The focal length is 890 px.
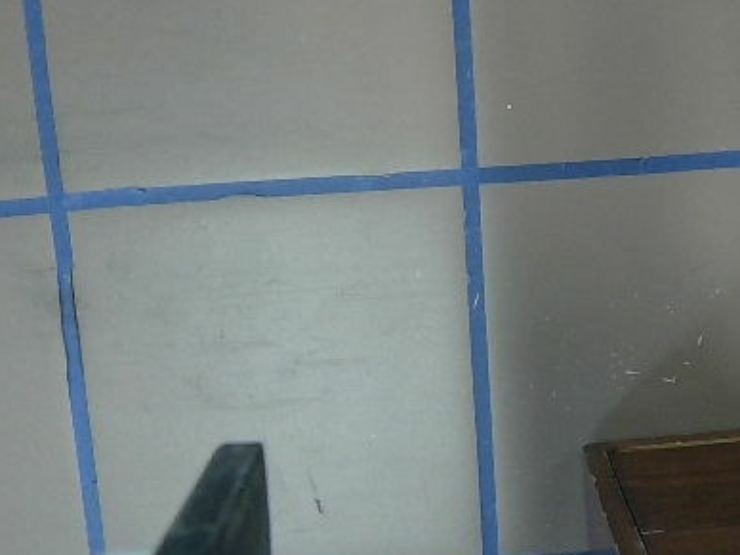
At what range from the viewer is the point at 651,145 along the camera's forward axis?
19.41 inches

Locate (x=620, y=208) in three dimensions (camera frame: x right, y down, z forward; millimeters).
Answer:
(144, -39, 501)

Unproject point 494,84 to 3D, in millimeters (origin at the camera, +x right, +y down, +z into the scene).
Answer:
(70, -109, 497)

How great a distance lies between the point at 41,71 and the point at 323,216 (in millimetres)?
179

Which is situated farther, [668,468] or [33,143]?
[33,143]

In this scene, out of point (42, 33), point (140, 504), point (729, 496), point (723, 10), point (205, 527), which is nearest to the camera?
point (205, 527)

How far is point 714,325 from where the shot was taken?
506 mm

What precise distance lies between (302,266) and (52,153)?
0.156 metres

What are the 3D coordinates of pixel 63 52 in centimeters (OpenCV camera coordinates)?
(-17.2, -12.8, 52.0)

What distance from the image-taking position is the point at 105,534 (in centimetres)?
56.7

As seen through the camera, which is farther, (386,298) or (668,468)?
(386,298)

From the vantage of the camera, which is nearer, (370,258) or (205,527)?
(205,527)

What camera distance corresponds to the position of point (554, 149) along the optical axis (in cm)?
49.9

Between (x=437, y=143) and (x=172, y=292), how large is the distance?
0.582 ft

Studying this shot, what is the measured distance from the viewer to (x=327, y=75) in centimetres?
50.6

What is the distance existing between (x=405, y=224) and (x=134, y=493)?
23.1 cm

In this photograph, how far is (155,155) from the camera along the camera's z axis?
52.4 centimetres

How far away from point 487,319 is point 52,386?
0.260 meters

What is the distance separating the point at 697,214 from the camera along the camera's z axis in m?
0.497

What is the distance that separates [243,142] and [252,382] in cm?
14.1

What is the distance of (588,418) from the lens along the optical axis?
20.60 inches

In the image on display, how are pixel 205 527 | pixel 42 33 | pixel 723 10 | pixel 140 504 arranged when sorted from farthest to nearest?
pixel 140 504 → pixel 42 33 → pixel 723 10 → pixel 205 527

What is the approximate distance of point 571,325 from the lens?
20.28 inches
